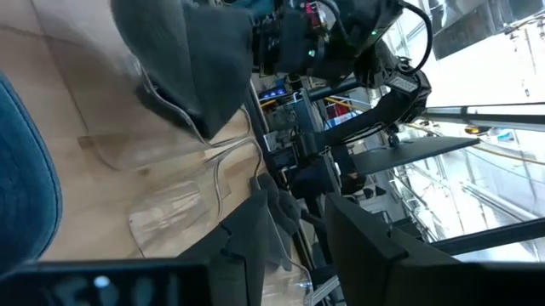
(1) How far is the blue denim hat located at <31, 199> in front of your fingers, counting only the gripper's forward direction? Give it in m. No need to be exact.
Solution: 0.04
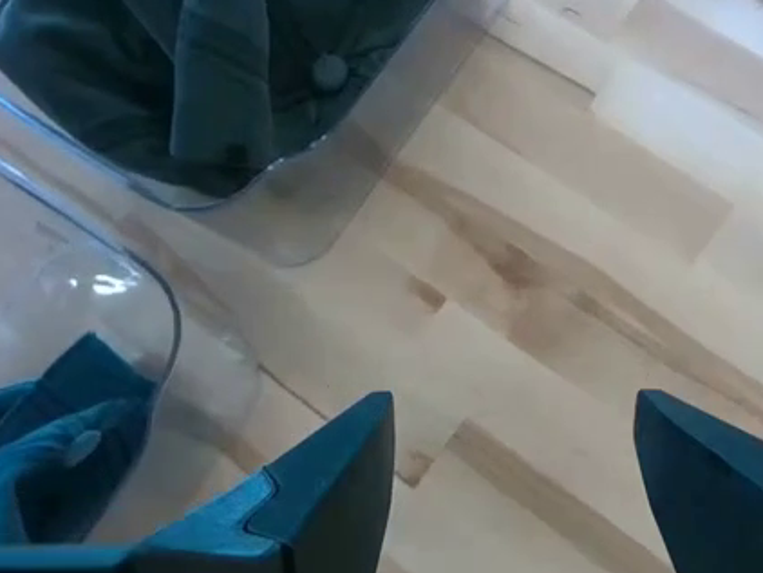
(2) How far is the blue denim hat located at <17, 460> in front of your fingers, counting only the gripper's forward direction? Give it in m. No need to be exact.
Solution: 0.07
